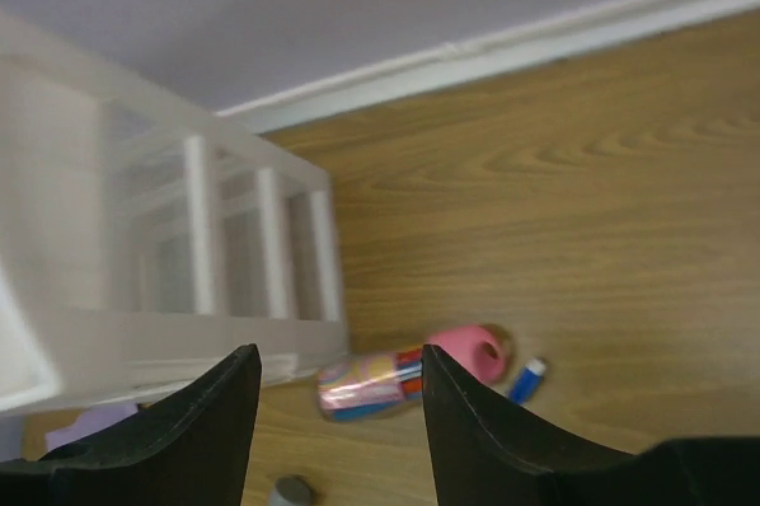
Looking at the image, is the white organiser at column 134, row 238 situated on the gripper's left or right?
left
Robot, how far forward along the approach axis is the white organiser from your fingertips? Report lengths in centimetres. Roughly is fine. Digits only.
11
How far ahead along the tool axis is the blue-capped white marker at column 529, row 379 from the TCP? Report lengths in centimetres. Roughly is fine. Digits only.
8
